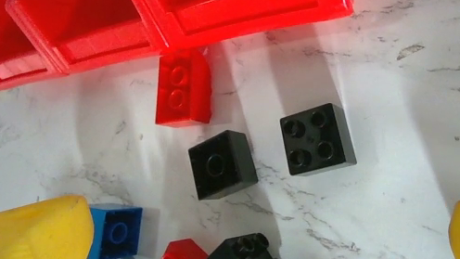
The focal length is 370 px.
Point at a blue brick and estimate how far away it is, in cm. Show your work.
Pixel: (117, 222)
Endpoints: (114, 258), (116, 205)
Size in pixels = √((116 − 114)² + (258 − 205)²) = 53 px
Real size ≈ 3.4 cm
Distance = focal length × real size ÷ size in pixels = 370 × 3.4 ÷ 53 = 23.7 cm
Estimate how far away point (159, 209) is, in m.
0.254
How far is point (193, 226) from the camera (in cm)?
23.6
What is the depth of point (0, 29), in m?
0.359
